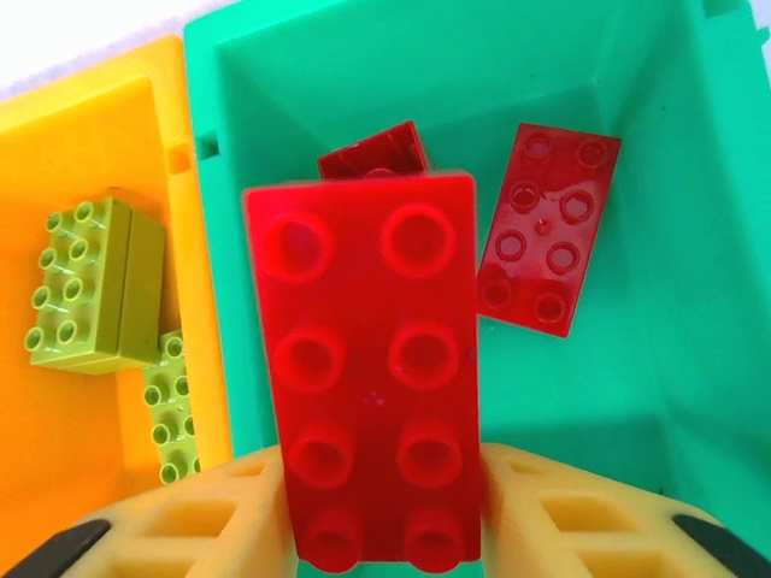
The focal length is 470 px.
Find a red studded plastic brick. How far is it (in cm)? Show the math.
Position in the image: (368, 337)
Edge pixels: (271, 380), (476, 372)
Size in the image = sqrt((476 - 271)^2 + (380 - 372)^2) = 205 px
Physical size: about 3.1 cm
Distance from the camera = focal length * physical size / size in the image = 470 * 3.1 / 205 = 7.1 cm
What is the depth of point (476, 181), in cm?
17.2
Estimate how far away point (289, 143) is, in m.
0.144
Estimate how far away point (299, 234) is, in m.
0.066
